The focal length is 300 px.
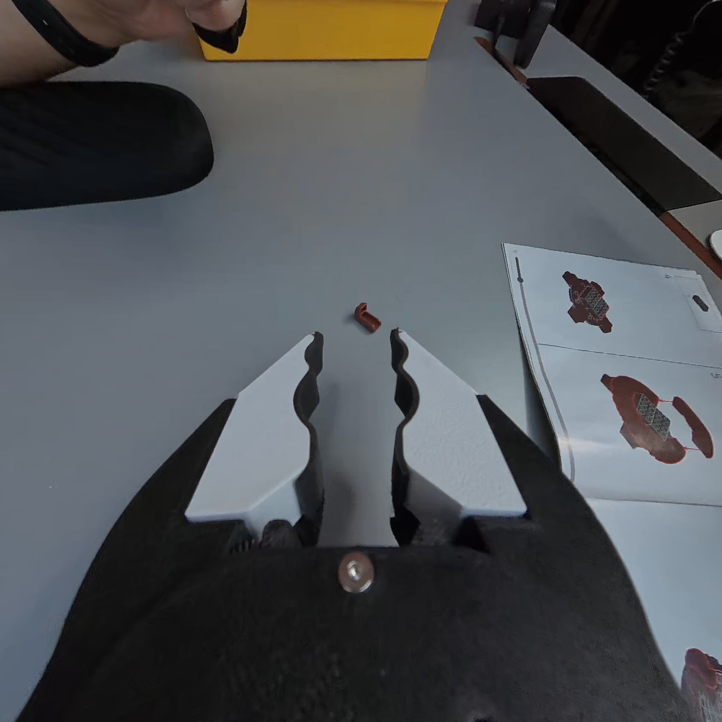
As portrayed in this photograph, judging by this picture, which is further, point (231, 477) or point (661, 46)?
point (661, 46)

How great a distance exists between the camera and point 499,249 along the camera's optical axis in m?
0.248

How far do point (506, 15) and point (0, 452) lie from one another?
71.9cm

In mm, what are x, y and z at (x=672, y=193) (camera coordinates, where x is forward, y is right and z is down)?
(317, 326, -175)

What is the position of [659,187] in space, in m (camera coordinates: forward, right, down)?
(0.319, 0.314, -0.182)

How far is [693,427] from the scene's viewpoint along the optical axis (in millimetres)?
183

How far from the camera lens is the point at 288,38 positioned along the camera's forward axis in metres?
0.319

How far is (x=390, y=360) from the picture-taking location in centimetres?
19.1

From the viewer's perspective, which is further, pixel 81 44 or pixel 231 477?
pixel 81 44

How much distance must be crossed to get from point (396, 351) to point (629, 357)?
0.194 m

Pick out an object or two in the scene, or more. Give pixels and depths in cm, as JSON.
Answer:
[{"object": "dark chair", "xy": [625, 148], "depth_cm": 34.5}, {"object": "yellow bin", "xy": [320, 31], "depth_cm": 32.2}, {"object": "booklet", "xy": [625, 371], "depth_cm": 20.4}, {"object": "small reddish-brown brick", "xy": [367, 317], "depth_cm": 19.8}, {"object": "counter", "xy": [351, 195], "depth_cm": 25.5}]

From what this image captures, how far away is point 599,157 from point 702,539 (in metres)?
0.380

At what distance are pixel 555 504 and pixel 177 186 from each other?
0.962 ft

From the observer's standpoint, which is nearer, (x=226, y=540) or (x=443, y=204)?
(x=226, y=540)

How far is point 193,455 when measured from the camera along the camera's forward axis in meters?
0.075

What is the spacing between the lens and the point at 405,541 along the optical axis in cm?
14.8

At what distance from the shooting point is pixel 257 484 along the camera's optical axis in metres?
0.068

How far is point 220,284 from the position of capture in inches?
7.88
